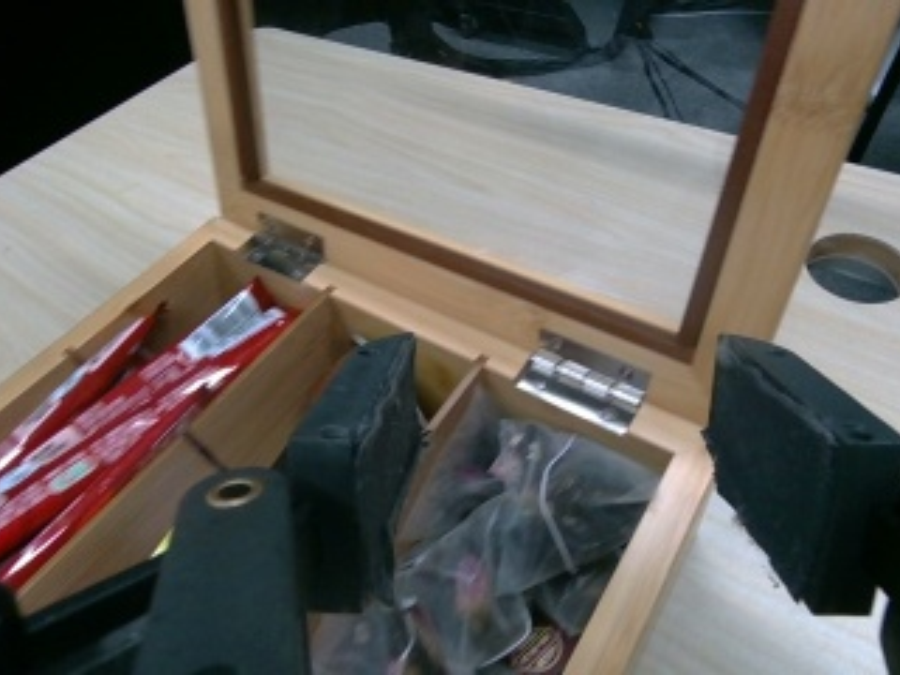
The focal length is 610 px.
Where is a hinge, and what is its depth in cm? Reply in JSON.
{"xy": [572, 375], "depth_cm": 19.5}
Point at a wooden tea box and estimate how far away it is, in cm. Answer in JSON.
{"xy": [572, 251], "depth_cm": 33.6}
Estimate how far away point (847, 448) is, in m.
0.065
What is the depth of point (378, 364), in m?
0.074
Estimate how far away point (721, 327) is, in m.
0.165
